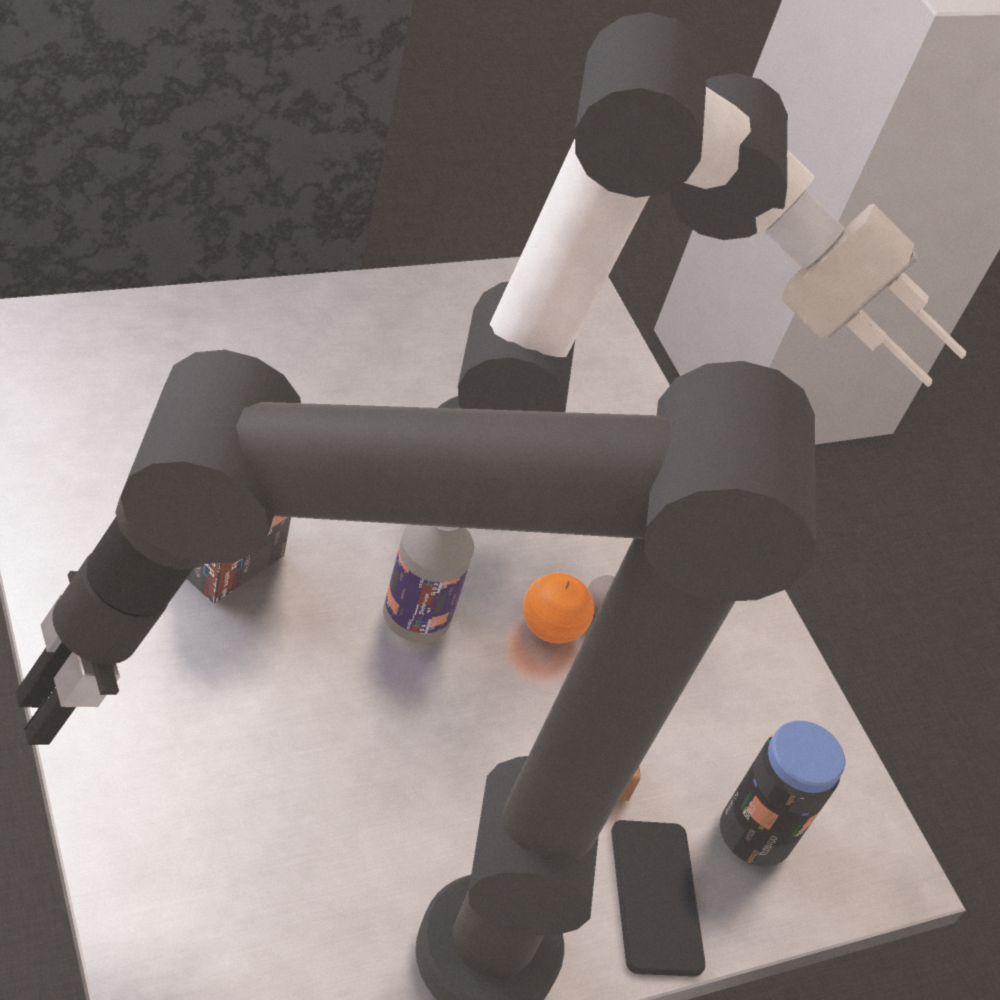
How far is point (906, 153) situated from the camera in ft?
8.355

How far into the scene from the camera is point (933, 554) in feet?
9.816

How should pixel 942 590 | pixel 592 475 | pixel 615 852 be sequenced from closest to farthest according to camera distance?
pixel 592 475, pixel 615 852, pixel 942 590

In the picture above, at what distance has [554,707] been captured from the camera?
1.073 metres

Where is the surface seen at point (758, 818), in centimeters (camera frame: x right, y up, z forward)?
(22.5, -27.7, 140.2)

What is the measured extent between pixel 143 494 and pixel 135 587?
0.096 metres

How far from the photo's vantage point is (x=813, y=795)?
1.362m

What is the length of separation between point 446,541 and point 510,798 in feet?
1.128

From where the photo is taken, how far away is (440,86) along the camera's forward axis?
3632 mm

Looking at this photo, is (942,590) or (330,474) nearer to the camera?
(330,474)

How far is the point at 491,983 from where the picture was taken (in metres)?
1.287

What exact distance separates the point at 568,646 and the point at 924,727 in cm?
133.9

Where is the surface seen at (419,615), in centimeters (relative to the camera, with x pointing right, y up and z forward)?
(-7.5, -10.8, 150.4)

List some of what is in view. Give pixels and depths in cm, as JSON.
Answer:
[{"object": "bottle", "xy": [427, 581], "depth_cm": 146.6}, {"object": "jar", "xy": [782, 793], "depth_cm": 136.5}]

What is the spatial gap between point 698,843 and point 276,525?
1.595 ft

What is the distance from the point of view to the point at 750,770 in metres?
1.408

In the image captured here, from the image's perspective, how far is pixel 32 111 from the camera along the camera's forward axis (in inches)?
99.25

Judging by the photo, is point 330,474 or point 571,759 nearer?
point 330,474
